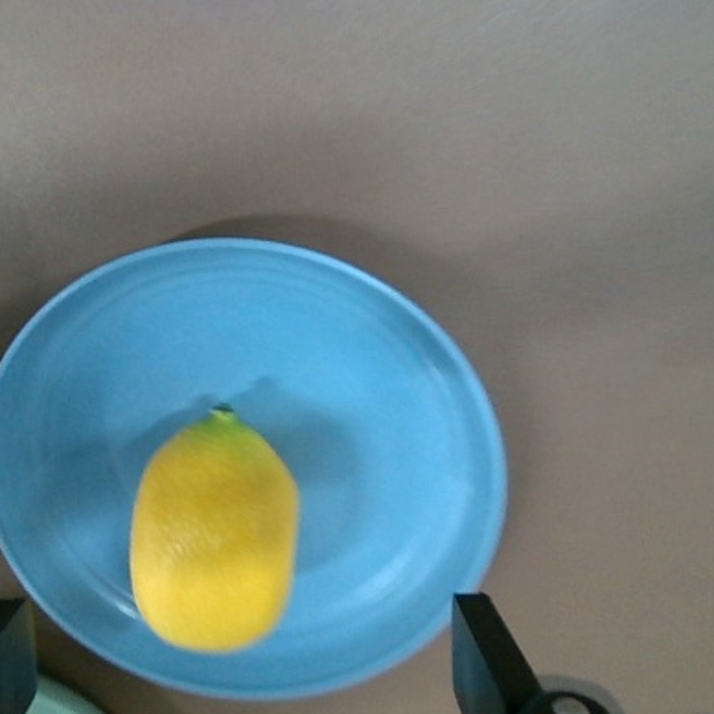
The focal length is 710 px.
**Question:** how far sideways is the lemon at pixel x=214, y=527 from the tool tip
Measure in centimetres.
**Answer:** Left 1.3 centimetres.

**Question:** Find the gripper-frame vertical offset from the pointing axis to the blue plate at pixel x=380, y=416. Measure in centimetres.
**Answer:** Up 2.1 centimetres.

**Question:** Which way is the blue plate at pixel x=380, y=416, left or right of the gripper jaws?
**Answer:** Right.

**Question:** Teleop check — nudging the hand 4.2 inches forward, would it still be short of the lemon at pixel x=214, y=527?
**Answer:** No.

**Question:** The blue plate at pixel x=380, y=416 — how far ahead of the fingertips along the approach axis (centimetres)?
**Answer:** 11.0 centimetres.

